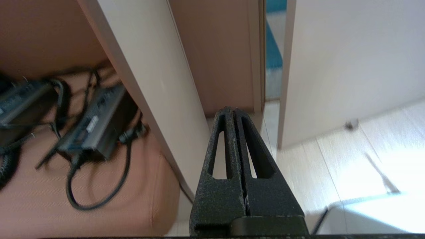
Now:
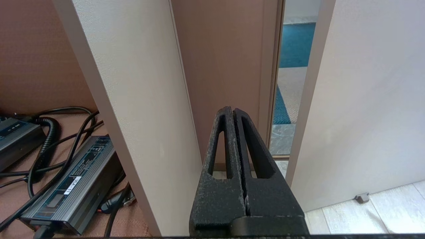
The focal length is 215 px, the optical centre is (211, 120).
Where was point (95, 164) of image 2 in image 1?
[107, 106]
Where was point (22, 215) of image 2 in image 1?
[58, 147]
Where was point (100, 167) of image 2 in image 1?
[113, 107]
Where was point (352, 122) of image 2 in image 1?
[335, 47]
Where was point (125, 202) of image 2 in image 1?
[138, 133]
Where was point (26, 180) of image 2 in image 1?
[52, 129]
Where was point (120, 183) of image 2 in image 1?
[132, 120]
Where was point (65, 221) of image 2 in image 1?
[93, 148]
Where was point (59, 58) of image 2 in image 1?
[54, 17]
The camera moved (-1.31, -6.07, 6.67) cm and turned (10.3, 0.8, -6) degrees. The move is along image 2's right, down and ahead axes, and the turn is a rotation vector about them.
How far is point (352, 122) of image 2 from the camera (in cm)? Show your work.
In image 1: (335, 47)
Lens distortion: small
Corrected for the turn = (335, 47) rotated by (-10.3, -0.8, 6) degrees = (331, 101)
Parallax in x = 331 - 352 = -21 px
Pixels from centre = 331 - 211 = 120 px
Depth = (focal length * move right - pixels from centre * move ahead) / parallax = (215 * (-1.31) - 120 * 6.67) / (-21) = (-281.65 - 800.4) / (-21) = -1082.05 / (-21) = 51.5 cm
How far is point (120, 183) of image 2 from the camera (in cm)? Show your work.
In image 1: (132, 120)
Lens distortion: small
Corrected for the turn = (132, 120) rotated by (-10.3, -0.8, 6) degrees = (126, 150)
Parallax in y = 150 - 183 = -33 px
Pixels from centre = 150 - 120 = 30 px
Depth = (focal length * move down - pixels from centre * move ahead) / parallax = (215 * (-6.07) - 30 * 6.67) / (-33) = (-1305.05 - 200.1) / (-33) = -1505.15 / (-33) = 45.6 cm
